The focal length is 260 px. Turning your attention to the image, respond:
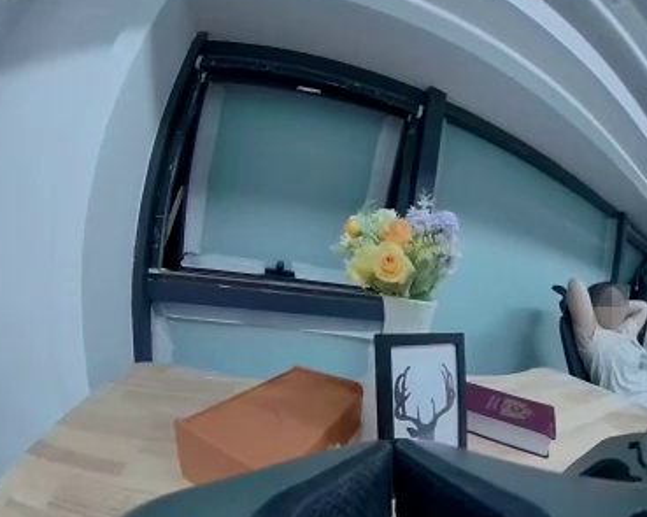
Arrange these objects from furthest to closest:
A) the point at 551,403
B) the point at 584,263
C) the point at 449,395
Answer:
the point at 584,263
the point at 551,403
the point at 449,395

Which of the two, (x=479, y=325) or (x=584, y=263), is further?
(x=584, y=263)

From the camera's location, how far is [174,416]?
38.2 cm

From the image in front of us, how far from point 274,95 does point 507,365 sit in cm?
167.1

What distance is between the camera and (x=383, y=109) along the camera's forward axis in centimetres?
98.8

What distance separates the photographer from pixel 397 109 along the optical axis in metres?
0.97

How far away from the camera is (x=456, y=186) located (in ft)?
3.54

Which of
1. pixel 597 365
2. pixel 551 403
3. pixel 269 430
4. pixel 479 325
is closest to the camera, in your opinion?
pixel 269 430

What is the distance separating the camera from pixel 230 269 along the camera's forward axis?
1050 millimetres

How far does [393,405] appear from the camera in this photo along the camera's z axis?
265 millimetres

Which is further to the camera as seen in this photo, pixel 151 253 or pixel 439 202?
pixel 439 202

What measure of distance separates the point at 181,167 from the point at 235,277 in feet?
1.43

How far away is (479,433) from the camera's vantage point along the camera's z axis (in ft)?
1.11

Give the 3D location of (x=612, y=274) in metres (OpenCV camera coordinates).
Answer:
(2.095, -0.010, 1.240)

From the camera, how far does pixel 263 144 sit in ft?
3.40

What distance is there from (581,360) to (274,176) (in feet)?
4.77

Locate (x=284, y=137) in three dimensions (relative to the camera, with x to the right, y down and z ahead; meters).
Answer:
(-0.158, -0.467, 1.042)

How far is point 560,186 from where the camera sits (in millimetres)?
1187

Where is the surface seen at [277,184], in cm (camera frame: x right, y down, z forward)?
(-17.7, -28.2, 105.3)

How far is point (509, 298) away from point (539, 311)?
0.901 ft

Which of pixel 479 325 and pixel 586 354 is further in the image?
pixel 479 325

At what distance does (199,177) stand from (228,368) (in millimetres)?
715

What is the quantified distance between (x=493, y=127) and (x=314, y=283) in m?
1.09
